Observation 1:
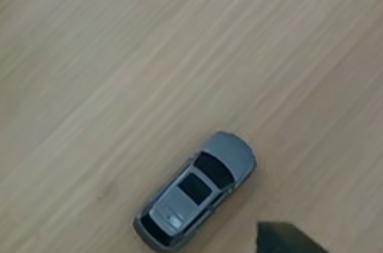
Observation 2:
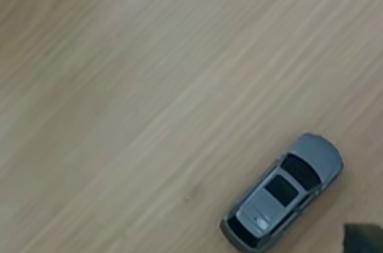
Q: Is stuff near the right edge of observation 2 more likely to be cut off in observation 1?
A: no
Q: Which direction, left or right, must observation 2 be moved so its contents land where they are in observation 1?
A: left
